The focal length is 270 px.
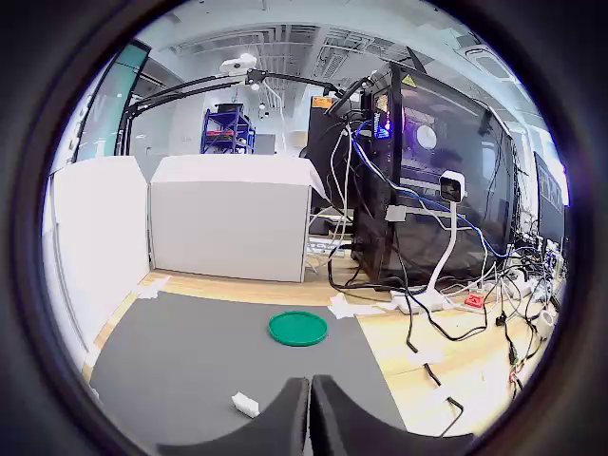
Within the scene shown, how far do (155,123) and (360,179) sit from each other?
414.7 cm

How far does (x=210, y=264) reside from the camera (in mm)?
516

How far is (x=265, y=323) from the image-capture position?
38.4cm

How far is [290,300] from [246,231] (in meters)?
0.152

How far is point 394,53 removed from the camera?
2.603m

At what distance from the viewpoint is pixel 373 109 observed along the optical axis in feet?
1.690

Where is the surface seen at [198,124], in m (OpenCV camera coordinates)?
(-1.893, -1.931, 3.903)

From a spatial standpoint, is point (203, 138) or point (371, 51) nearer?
point (371, 51)

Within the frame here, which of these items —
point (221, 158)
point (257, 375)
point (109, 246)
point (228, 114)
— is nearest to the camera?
point (257, 375)

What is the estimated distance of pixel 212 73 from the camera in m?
3.524

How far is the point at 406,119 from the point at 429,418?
49.7 centimetres

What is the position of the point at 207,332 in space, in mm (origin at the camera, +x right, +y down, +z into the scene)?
(-141, 139, 335)

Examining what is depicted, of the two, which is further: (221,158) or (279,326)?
(221,158)

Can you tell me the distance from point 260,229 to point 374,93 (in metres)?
0.385

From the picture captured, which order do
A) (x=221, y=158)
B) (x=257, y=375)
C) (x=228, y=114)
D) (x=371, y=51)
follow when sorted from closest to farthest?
(x=257, y=375)
(x=221, y=158)
(x=371, y=51)
(x=228, y=114)

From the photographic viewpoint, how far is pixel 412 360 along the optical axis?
29.7cm

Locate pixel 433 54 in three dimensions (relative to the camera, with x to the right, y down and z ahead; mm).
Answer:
(1668, -2388, 2045)

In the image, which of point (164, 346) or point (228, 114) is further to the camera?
point (228, 114)

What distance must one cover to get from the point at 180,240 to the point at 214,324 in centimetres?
21.8

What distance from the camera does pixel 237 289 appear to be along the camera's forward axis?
48.4 cm

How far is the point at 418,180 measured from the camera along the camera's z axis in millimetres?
466

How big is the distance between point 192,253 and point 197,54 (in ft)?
13.708

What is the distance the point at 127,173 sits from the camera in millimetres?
359
